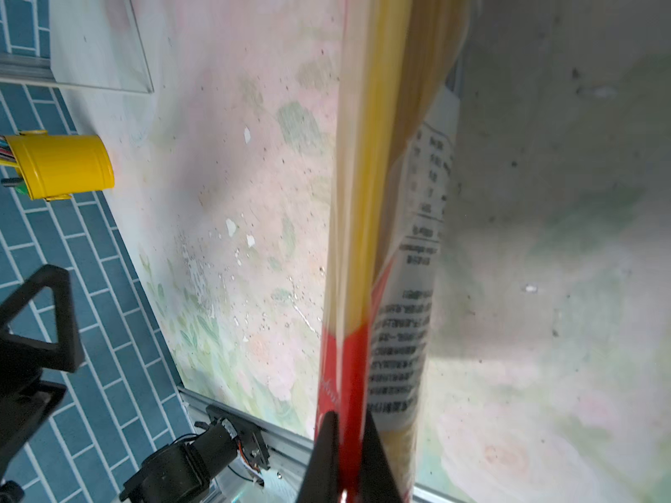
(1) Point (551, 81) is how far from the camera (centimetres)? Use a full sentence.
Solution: From the viewpoint of this photo, point (551, 81) is 11.1 cm away.
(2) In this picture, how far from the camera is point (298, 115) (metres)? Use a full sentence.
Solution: From the lens, point (298, 115) is about 0.205 m away.
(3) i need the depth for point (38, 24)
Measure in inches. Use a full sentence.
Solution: From the viewpoint of this photo, point (38, 24) is 21.6 in away.
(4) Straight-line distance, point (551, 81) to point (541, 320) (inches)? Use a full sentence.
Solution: The 3D distance between point (551, 81) and point (541, 320) comes to 3.9 in.
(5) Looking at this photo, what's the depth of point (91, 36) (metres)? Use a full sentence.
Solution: The camera is separated from point (91, 36) by 0.422 m.
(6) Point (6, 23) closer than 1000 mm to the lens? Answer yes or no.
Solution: yes
